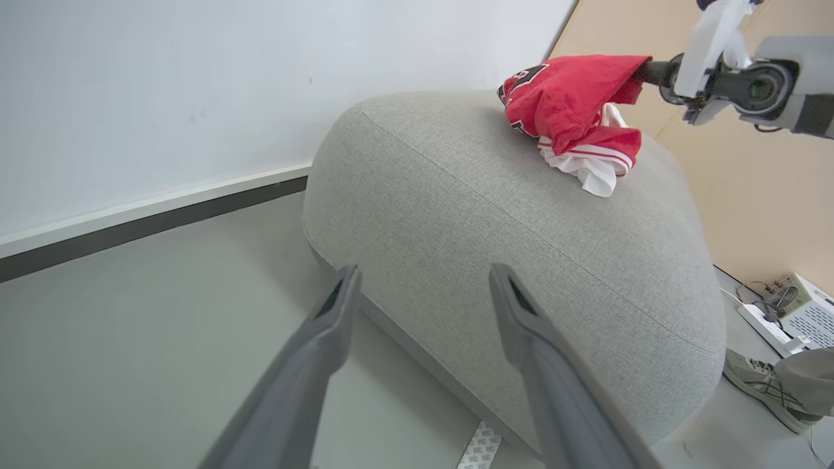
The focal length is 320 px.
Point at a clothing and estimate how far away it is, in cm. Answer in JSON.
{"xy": [567, 98], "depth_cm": 33.8}
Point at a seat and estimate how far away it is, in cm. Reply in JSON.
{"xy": [496, 215], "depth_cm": 34.2}
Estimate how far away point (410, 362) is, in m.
0.535
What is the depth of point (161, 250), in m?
0.513
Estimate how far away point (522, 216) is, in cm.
33.9
